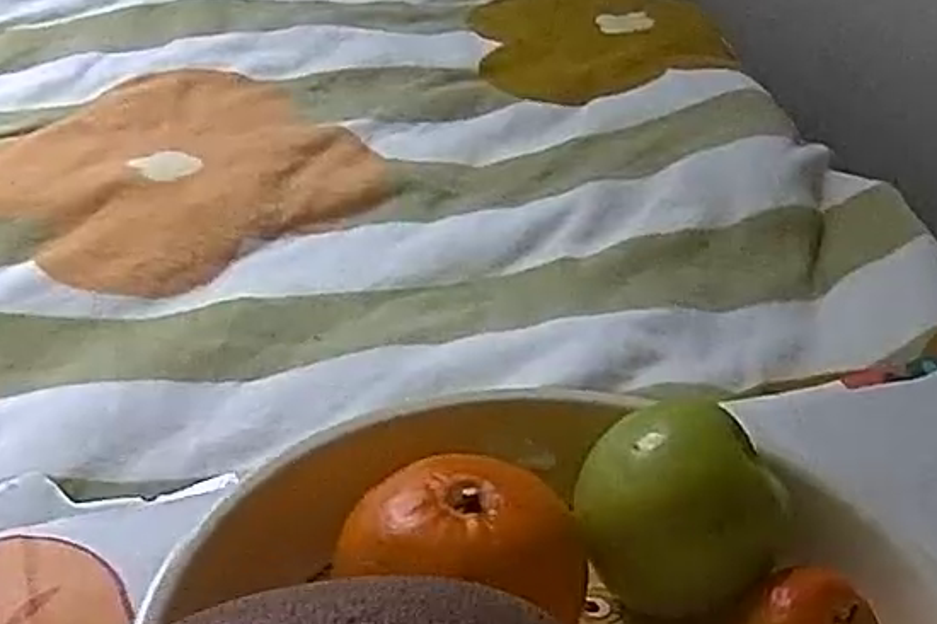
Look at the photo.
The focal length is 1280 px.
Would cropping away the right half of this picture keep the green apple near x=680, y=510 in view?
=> no
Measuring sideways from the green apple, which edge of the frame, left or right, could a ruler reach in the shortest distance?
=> right
